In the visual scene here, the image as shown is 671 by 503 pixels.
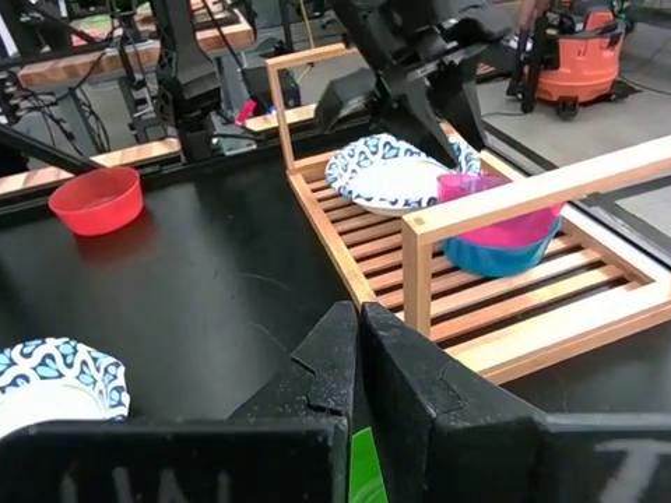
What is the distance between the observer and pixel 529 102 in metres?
2.391

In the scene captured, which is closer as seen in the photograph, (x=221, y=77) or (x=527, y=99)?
(x=221, y=77)

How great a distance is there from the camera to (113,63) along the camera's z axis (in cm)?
140.0

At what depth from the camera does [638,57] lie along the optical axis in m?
2.824

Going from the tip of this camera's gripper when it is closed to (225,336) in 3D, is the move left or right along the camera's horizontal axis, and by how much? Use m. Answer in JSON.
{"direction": "left", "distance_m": 0.104}

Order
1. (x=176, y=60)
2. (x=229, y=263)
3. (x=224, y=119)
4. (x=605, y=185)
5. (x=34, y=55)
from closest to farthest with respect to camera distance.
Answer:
(x=605, y=185), (x=229, y=263), (x=176, y=60), (x=224, y=119), (x=34, y=55)

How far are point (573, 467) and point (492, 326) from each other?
1.164 ft

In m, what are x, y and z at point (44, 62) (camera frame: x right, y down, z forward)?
(-0.902, -0.586, 1.397)

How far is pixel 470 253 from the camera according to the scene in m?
0.408

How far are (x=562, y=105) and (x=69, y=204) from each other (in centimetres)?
237.7

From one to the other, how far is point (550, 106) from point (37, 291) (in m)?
2.559

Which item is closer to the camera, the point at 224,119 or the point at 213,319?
the point at 213,319

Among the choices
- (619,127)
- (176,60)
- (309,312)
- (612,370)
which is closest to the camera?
(612,370)

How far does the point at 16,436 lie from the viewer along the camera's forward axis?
0.035m

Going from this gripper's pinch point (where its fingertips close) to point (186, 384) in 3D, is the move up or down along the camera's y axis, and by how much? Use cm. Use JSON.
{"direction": "down", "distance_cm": 8.9}

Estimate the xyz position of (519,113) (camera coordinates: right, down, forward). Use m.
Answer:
(0.953, -0.714, 2.413)

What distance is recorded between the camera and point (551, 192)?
25.2 centimetres

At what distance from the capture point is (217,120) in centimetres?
70.7

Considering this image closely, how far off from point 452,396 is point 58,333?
468 millimetres

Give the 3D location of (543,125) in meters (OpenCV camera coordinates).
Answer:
(1.018, -0.621, 2.283)

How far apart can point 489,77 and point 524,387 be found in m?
2.811

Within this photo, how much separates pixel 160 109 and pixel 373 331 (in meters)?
0.636

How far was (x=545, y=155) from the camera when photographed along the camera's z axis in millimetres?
2037

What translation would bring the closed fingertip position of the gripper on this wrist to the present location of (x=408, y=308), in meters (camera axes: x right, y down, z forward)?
(0.036, 0.016, 0.170)

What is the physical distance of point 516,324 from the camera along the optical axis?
0.367 metres

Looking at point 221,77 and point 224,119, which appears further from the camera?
point 221,77

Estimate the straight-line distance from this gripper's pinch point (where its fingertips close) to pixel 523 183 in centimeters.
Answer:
18.8
